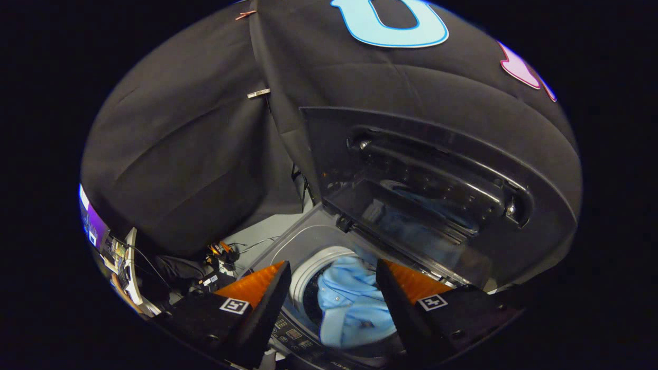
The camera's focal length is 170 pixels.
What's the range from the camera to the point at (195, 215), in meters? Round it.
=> Maybe 0.72 m.
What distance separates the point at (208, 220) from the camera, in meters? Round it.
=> Roughly 0.78 m from the viewpoint.
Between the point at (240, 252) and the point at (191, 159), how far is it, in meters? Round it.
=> They're about 0.58 m apart.
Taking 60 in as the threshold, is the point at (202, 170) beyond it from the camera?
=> No.
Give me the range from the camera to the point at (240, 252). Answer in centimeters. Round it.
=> Around 73 cm.
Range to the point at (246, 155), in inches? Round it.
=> It's 32 in away.
